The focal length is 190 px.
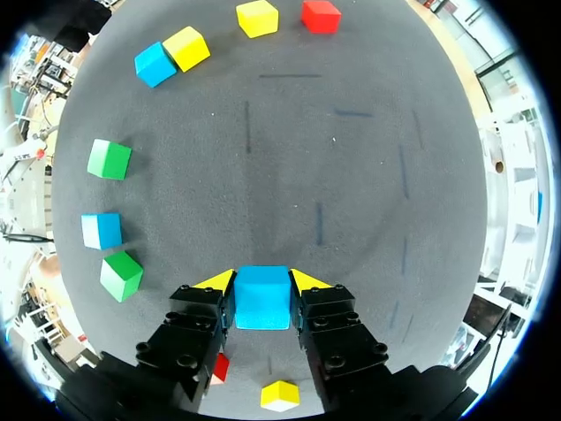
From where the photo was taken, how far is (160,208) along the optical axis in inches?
4.99

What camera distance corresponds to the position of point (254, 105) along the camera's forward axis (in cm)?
12.5

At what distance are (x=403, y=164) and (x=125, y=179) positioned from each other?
0.245 metres

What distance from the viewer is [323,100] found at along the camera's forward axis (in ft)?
0.416

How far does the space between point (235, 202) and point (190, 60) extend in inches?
5.34

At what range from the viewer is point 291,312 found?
0.294ft

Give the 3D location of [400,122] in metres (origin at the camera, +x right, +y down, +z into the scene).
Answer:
(0.110, -0.078, 0.130)

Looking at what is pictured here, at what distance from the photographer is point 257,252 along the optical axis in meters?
0.132

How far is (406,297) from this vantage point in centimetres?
14.1

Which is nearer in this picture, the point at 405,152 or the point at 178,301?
the point at 178,301

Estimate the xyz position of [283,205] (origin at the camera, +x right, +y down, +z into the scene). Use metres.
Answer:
(0.002, -0.003, 0.130)

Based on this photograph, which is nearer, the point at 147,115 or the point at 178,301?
the point at 178,301

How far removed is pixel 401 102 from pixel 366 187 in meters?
0.100

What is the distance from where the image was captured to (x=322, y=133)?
0.421 feet

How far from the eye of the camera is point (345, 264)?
0.135 meters

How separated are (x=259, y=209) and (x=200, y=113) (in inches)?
3.53

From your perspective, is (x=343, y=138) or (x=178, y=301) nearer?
(x=178, y=301)

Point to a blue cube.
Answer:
[261, 300]
